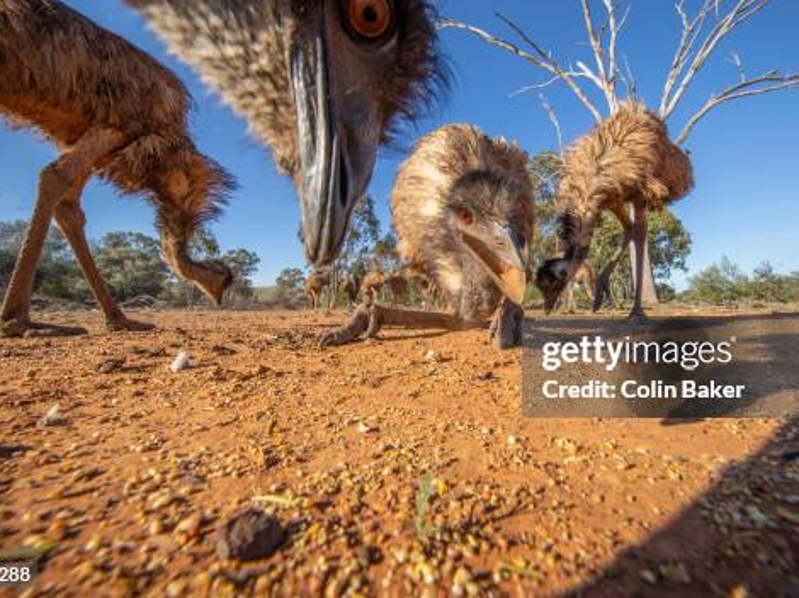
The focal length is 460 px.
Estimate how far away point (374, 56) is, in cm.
71.0
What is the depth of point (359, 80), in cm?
69.4
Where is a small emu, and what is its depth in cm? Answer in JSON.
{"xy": [612, 189], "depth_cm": 170.9}
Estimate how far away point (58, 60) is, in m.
1.343
